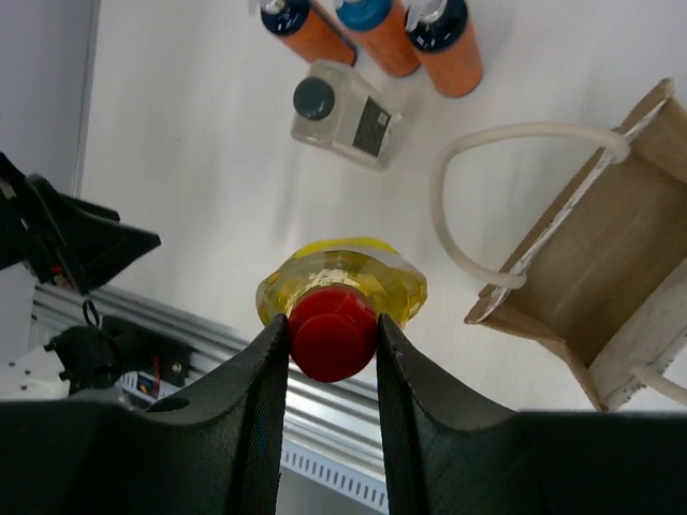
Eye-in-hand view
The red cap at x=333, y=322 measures 1.0 inches across.
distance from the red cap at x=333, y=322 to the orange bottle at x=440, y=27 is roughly 12.7 inches
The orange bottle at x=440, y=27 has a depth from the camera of 13.8 inches.
